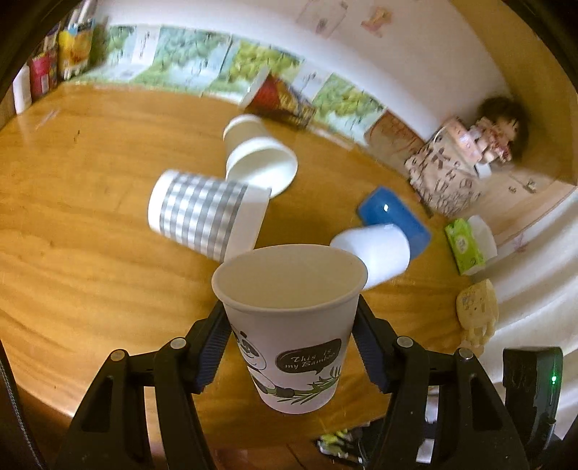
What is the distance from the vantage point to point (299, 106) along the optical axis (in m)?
0.301

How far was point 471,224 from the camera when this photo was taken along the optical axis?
1.393 feet

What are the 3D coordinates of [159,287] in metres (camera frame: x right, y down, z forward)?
(-0.103, 0.037, 0.152)

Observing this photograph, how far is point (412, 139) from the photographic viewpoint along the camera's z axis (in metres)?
0.478

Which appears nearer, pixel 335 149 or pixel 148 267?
pixel 148 267

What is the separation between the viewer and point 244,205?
143 mm

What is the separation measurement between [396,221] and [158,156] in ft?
0.980

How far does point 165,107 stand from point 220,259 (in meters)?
0.266

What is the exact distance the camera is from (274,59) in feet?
1.058

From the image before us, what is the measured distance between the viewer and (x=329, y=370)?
8.6 cm

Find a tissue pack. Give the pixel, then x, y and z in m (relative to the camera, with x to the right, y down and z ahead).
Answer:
(466,246), at (0.424, 0.011, 0.409)

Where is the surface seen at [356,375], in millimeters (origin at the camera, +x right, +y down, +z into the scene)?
(68, 137, 191)

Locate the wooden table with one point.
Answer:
[72, 235]

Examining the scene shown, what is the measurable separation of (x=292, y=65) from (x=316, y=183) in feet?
0.883

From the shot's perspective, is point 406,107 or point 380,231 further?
point 406,107

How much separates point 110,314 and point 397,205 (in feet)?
1.083

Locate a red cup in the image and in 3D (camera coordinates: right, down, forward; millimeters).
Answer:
(267, 94), at (-33, -216, 274)

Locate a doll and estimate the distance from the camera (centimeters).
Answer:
(469,152), 36.5 centimeters

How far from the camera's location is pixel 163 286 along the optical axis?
0.154 metres

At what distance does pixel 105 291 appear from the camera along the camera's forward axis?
4.99 inches

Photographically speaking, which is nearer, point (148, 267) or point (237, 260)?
point (237, 260)
